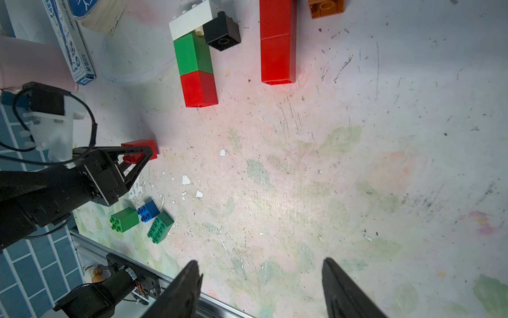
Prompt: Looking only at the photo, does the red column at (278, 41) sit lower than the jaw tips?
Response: no

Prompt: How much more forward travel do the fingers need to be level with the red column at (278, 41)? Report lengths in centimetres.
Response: 15.6 cm

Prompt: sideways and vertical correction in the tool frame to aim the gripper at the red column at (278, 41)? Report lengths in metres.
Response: 0.020 m right; 0.111 m up

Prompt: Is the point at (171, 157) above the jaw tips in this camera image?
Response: yes

